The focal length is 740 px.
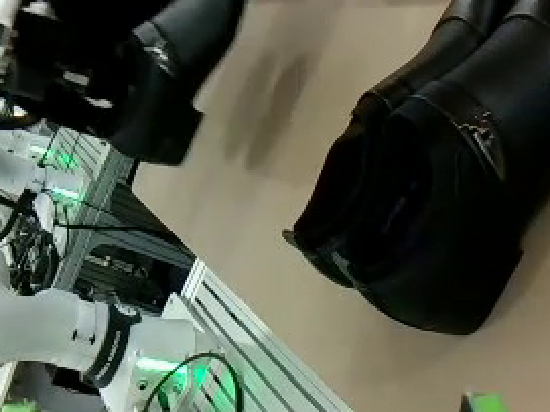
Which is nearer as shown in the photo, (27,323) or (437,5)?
(437,5)

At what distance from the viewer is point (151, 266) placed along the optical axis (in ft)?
7.88

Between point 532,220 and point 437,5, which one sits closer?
point 532,220

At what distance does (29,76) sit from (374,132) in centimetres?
43.1

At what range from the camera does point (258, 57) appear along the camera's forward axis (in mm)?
942

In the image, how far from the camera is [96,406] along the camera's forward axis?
4.522 ft

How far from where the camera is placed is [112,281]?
238.5 centimetres

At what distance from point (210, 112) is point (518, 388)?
699 mm

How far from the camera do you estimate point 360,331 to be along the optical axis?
0.57m

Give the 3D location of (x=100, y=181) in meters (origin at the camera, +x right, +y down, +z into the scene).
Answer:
(-0.488, -0.069, 2.022)

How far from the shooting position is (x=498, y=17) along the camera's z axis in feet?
1.67

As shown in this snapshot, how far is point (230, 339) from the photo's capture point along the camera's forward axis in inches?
40.39

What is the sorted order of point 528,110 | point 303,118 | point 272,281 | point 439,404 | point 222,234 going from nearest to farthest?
point 528,110, point 439,404, point 272,281, point 303,118, point 222,234

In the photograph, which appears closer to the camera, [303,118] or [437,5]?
[437,5]

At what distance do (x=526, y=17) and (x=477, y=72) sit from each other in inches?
2.21

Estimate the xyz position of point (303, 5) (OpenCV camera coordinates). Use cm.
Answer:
(3.6, -24.6, 87.9)

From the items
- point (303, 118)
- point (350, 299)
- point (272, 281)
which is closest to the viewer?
point (350, 299)

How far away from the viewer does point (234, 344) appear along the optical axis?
1016mm

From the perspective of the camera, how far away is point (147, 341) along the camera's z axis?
3.440 ft

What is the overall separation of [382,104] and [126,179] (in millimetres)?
1631

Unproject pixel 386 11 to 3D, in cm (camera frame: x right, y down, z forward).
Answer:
(11.1, -19.2, 70.6)

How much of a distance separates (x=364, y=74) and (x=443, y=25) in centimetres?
17.7

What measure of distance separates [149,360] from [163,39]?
0.49 metres
